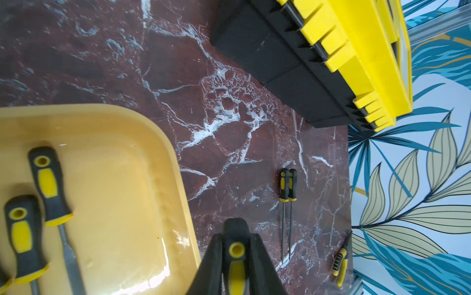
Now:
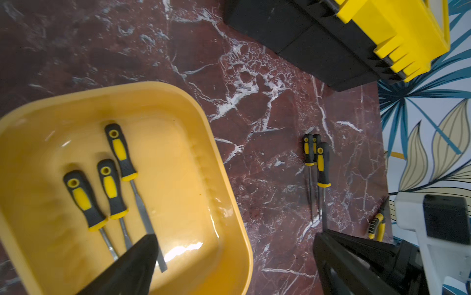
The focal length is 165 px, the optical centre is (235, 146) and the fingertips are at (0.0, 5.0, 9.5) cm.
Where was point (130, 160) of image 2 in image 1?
[64, 197]
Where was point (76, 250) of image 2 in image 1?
out of view
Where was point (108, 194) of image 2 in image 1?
[16, 247]
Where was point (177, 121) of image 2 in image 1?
[139, 148]
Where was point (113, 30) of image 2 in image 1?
[68, 26]
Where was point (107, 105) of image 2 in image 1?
[39, 124]
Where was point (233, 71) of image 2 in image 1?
[214, 96]
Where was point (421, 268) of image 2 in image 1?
out of view
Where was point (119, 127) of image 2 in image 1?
[54, 151]
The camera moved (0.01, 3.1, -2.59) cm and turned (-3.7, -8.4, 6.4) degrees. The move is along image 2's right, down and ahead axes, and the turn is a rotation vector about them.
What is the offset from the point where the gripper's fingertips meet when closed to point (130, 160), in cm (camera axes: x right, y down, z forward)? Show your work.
In image 1: (64, 197)
Lens distortion: small
Corrected for the turn = (64, 197) rotated by (3.7, 8.4, -6.4) degrees = (115, 195)
Disparity in y = 195 - 160 = 35 px
Pixels from centre = 195 - 146 = 49 px
Depth = (focal length * move down - pixels from centre * move ahead) / disparity = (165 * 3.1 - 49 * (-2.59)) / 35 = (511.5 - (-126.91)) / 35 = 638.41 / 35 = 18.2 cm
Right of the camera ≈ -11.5 cm
Down from the camera ≈ 1.4 cm
Offset = (right, down, depth) - fingertips = (-11.5, 1.4, 18.2) - (0.0, 5.0, 9.5) = (-11.5, -3.6, 8.7) cm
Would closing now pinch that exact spot? no
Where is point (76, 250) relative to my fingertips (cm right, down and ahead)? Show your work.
In image 1: out of view, so can't triangulate
Estimated depth ≈ 16.5 cm
Right of the camera ≈ -16.0 cm
Down from the camera ≈ 9.7 cm
Offset = (right, down, depth) - fingertips = (-16.0, 9.7, 16.5) - (0.0, 5.0, 9.5) = (-16.0, 4.7, 7.0) cm
Would closing now pinch that exact spot? no
